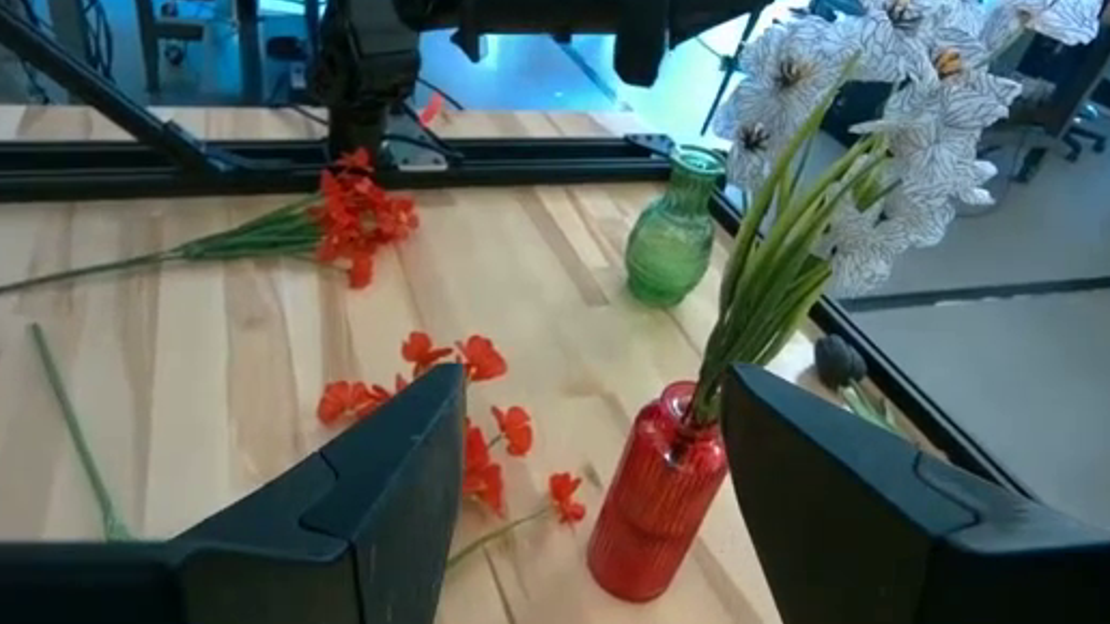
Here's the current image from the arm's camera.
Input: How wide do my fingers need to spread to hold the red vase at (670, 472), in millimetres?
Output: 47 millimetres
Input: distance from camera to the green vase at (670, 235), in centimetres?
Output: 57.7 centimetres
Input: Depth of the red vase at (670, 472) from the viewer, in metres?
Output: 0.332 metres
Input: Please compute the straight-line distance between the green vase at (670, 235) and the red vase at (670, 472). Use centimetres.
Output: 27.9 centimetres
